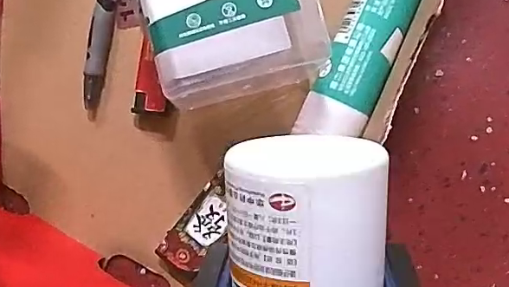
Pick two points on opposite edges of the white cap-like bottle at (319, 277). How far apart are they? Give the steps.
Physical size ≈ 2.9 cm
Opposite edges: (231, 275), (383, 280)
Size in pixels = √((383 - 231)² + (280 - 275)²) = 152 px
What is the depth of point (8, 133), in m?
0.27
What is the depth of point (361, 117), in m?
0.23
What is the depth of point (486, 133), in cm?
25.0
